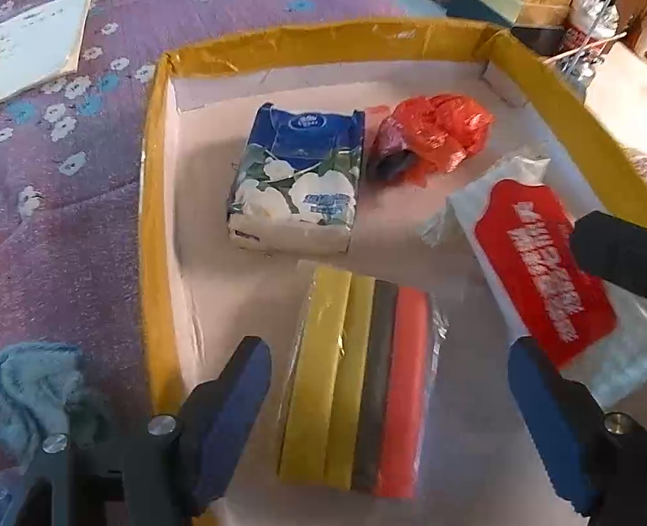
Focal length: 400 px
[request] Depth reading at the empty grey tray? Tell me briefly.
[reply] I can't spot any empty grey tray.
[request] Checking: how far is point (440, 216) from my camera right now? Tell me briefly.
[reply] Depth: 172 millimeters.
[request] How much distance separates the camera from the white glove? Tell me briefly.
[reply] I can't find the white glove in this picture.
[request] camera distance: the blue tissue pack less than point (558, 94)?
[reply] yes
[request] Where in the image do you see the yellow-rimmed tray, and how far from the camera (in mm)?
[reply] (150, 213), 143 millimeters
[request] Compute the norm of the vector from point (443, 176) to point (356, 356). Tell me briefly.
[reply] The distance is about 114 millimeters.
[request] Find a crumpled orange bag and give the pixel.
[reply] (436, 131)
